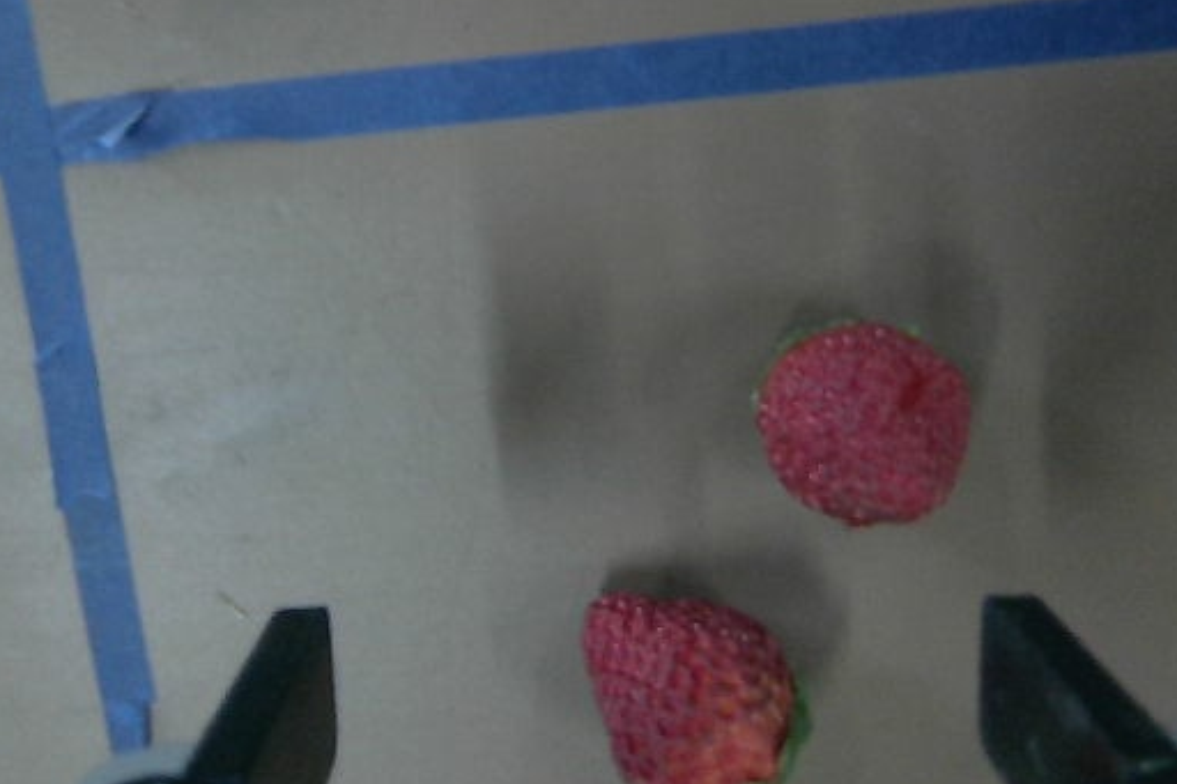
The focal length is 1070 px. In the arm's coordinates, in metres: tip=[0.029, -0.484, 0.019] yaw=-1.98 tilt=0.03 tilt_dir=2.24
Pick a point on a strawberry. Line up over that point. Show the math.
Strawberry: at (699, 704)
Going straight down, the gripper lands at: (642, 561)
Error right in the image ≈ 0.007 m
Error up in the image ≈ -0.012 m
Image right, in the arm's axes = (cos(yaw), sin(yaw)) = (cos(-1.98), sin(-1.98)) = (-0.398, -0.917)
Image up, in the arm's axes = (-sin(yaw), cos(yaw)) = (0.917, -0.398)
Move = error right × image right + error up × image up = 0.007 × (-0.398, -0.917) + (-0.012) × (0.917, -0.398) = (-0.014, -0.002) m
New position = tip + move = (0.029, -0.484) + (-0.014, -0.002) = (0.015, -0.486) m
Distance to move = √((-0.014)² + (-0.002)²) = 0.014 m
Lined up before moving (within 0.02 m)? 0.014 < 0.02, so yes
